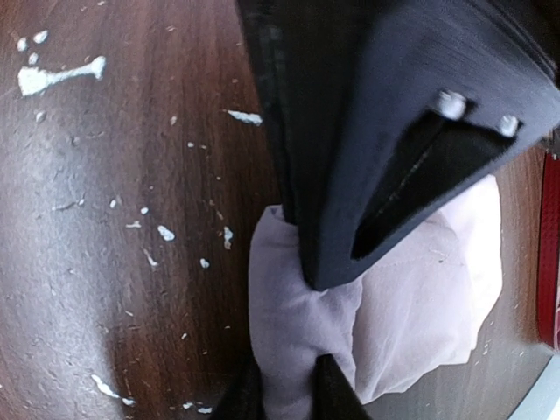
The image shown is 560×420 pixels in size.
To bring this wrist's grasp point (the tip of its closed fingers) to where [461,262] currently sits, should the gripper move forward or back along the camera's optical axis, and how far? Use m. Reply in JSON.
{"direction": "forward", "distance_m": 0.024}

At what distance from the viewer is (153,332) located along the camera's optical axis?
83 millimetres

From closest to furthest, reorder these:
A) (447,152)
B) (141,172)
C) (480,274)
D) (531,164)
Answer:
(447,152), (141,172), (480,274), (531,164)

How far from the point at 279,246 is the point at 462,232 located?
3.99 inches

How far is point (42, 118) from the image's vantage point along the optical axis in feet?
0.23

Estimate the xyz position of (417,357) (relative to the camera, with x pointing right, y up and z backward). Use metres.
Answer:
(0.058, -0.064, -0.109)

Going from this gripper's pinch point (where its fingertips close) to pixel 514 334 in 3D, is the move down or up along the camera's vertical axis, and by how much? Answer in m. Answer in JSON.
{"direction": "down", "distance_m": 0.056}

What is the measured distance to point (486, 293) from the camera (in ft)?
0.47

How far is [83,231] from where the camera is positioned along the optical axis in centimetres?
7.5

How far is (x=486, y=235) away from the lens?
0.14 meters

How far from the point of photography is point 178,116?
0.09 m

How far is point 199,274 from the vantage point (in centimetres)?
9.0

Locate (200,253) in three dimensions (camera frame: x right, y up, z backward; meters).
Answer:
(-0.026, -0.014, -0.091)

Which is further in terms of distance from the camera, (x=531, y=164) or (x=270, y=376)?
(x=531, y=164)

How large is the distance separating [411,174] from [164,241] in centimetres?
7.2

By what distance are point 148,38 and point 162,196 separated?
0.182 feet

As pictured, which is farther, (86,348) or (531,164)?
(531,164)

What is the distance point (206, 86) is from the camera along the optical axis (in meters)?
0.09

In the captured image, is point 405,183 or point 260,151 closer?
point 405,183

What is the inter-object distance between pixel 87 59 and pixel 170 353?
0.330 ft

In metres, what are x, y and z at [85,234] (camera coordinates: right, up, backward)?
(-0.060, -0.008, -0.075)

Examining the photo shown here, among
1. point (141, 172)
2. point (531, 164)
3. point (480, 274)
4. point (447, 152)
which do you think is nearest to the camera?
point (447, 152)

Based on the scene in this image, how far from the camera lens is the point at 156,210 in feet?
0.28

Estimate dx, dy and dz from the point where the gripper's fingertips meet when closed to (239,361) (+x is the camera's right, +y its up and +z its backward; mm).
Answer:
(-17, 1, -3)

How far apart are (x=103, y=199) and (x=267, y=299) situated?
0.06 metres

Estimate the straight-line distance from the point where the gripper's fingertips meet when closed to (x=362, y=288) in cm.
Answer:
3.8

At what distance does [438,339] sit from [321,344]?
2.76 inches
